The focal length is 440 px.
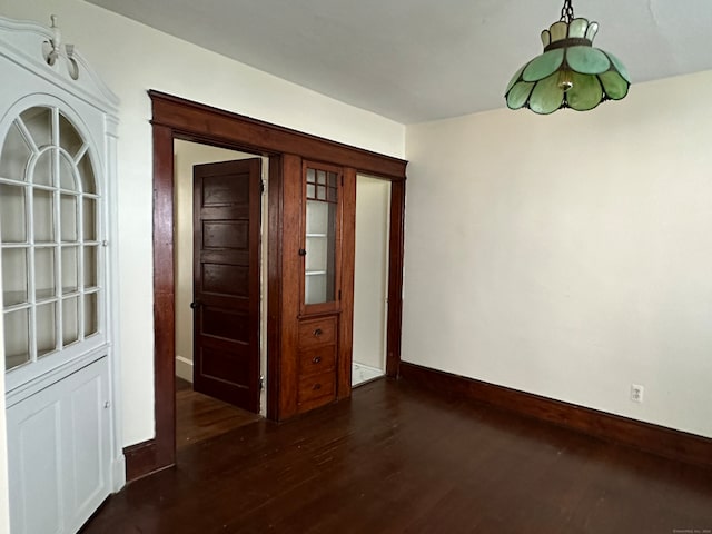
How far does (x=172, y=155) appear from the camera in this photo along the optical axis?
2.67 metres

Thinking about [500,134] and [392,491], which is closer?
[392,491]

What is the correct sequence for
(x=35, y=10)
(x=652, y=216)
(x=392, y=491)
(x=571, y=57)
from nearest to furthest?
(x=571, y=57) → (x=35, y=10) → (x=392, y=491) → (x=652, y=216)

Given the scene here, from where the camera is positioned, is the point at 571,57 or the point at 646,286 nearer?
the point at 571,57

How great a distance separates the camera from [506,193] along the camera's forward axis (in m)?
3.81

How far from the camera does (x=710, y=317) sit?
2916mm

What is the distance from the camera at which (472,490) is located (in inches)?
102

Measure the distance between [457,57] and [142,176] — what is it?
2064 mm

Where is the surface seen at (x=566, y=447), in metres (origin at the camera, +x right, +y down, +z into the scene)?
(1.52, 1.30, 3.16)

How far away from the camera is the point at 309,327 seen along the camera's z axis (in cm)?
367

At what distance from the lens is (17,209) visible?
5.99 feet

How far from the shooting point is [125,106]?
2.45 meters

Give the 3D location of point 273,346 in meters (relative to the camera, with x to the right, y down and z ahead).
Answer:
(-0.66, 0.63, 3.48)

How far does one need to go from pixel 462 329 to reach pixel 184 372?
2.84 metres

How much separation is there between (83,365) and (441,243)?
3.11 meters

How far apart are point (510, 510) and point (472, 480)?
32 centimetres

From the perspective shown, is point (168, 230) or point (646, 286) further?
point (646, 286)

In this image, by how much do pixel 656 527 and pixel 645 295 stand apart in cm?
154

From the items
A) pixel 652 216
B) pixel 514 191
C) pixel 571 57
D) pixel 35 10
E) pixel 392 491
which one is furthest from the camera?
pixel 514 191

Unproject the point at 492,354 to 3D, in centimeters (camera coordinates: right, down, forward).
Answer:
(123, 79, 394)

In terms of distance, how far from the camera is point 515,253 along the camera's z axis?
3777 mm

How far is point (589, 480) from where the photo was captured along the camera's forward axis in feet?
8.97

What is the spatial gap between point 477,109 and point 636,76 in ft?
3.97
